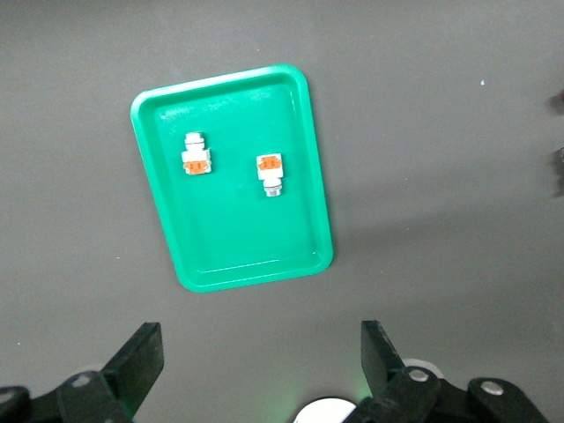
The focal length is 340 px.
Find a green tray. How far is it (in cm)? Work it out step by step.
Pixel: (233, 237)
Endpoints: (214, 78), (255, 282)
Apparent size = √((255 − 214)² + (282 − 78)²) = 208 px
True size ≈ 33.0 cm
Depth = focal length × true size / apparent size = 340 × 33.0 / 208 = 53.9 cm
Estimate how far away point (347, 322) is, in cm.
63.3
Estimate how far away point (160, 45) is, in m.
0.499
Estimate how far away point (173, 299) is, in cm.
61.9
